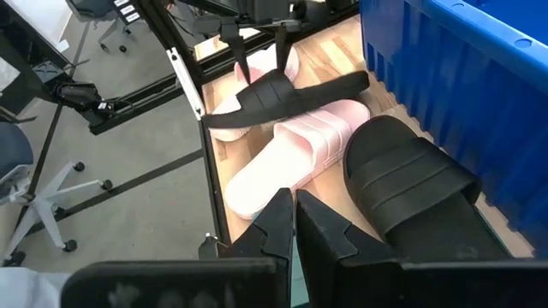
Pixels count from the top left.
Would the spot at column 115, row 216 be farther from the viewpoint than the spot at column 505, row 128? yes
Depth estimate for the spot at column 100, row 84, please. The distance from the camera to the spot at column 100, row 84 is 2574mm.
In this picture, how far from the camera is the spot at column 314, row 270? The z-distance from the camera to the spot at column 314, row 270 is 77mm.
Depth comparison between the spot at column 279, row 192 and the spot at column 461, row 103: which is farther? From the camera's viewpoint, the farther of the spot at column 279, row 192 and the spot at column 461, row 103 is the spot at column 461, row 103.
